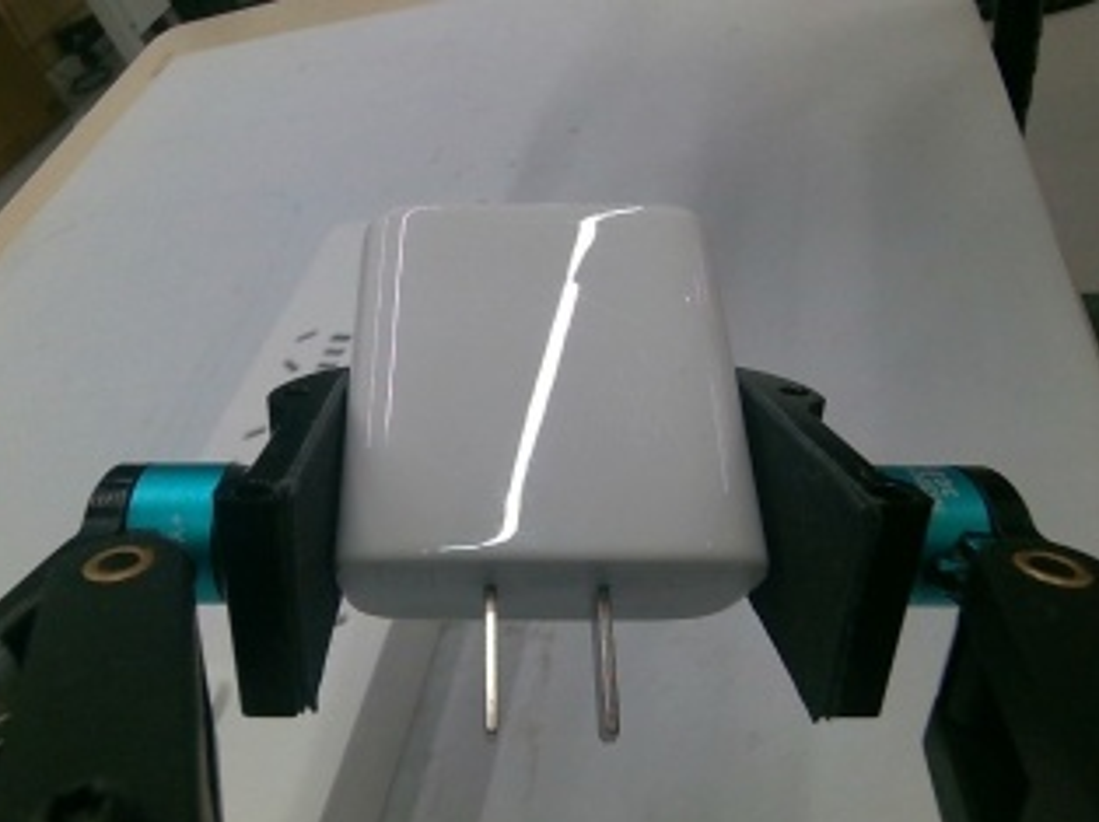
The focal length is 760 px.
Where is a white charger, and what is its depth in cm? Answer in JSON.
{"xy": [547, 498], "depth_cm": 8.8}
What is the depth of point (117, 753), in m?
0.049
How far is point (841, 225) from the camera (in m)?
0.269
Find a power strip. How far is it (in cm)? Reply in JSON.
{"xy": [306, 764], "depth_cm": 17.2}
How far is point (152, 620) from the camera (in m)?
0.062
